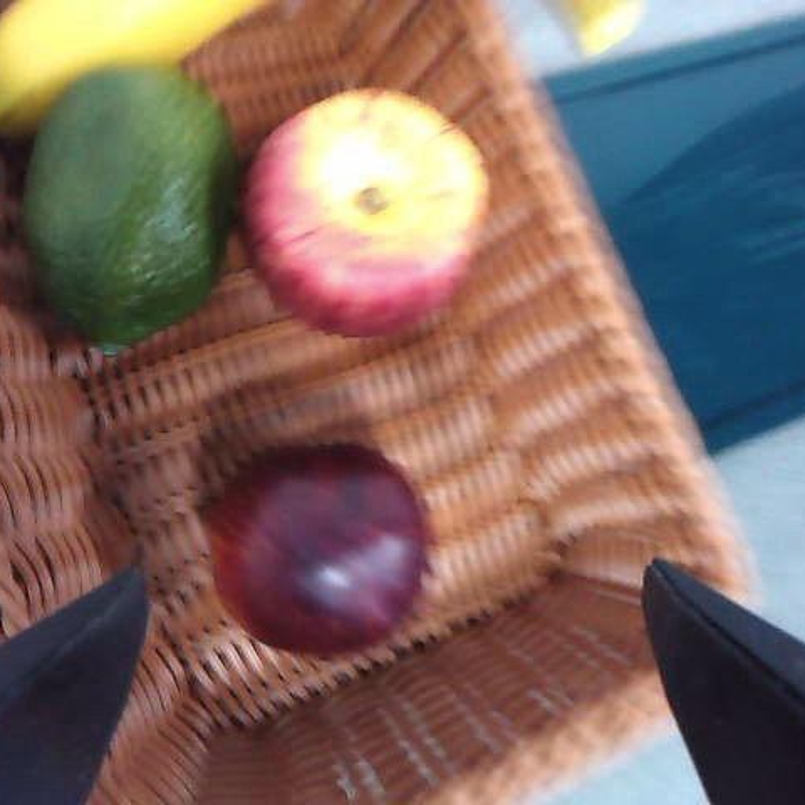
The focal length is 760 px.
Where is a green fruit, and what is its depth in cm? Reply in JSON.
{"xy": [126, 202], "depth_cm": 20.6}
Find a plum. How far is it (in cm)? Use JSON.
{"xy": [322, 544], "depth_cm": 19.2}
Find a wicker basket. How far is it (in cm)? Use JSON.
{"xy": [554, 421], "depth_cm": 25.3}
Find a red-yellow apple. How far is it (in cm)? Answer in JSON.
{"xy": [366, 208], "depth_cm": 20.8}
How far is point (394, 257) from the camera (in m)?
0.208
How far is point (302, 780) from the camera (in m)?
0.215
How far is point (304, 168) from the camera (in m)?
0.206
